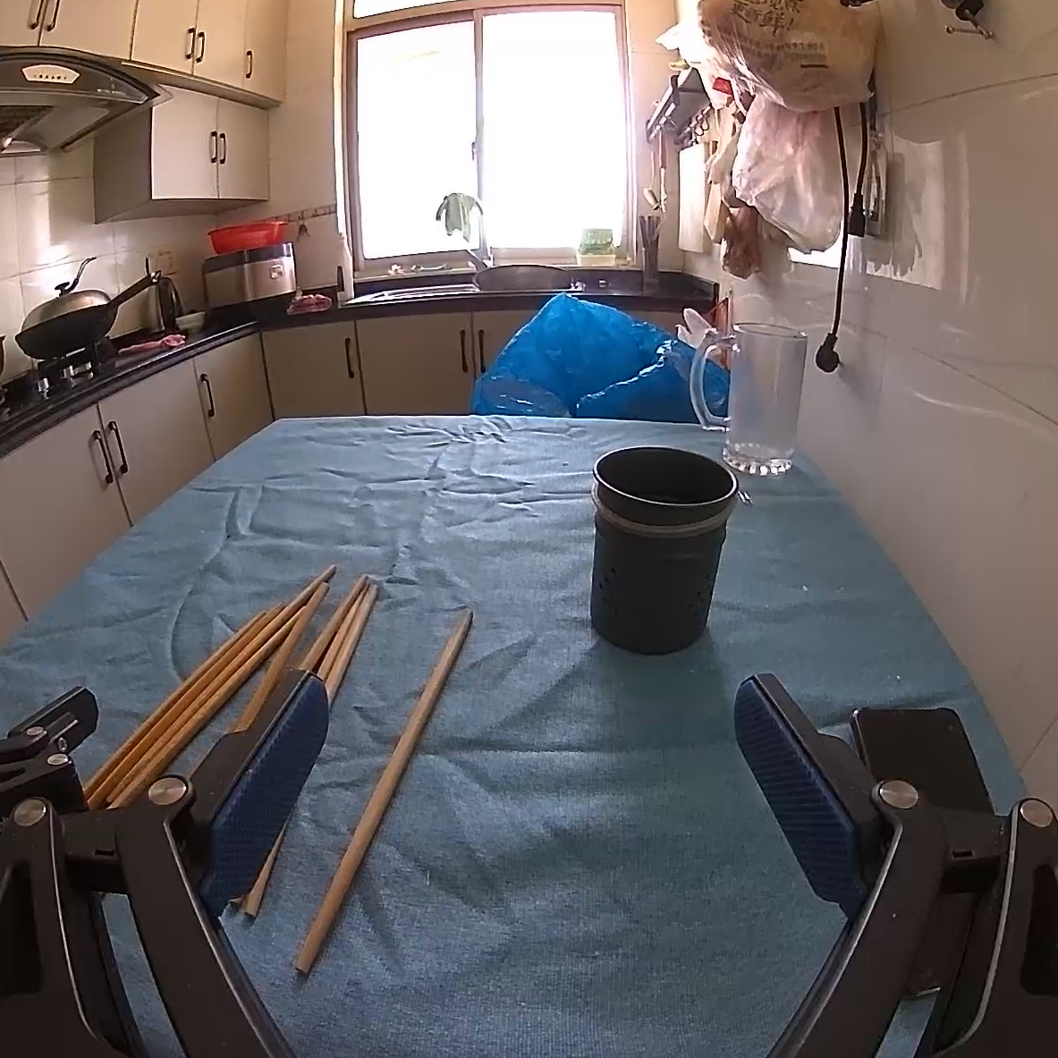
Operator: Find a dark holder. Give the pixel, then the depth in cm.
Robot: <662, 563>, 28.3cm
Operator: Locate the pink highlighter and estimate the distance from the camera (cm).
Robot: Not in frame.
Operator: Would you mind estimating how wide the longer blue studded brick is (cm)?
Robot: Not in frame.
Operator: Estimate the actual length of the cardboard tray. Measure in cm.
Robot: Not in frame.
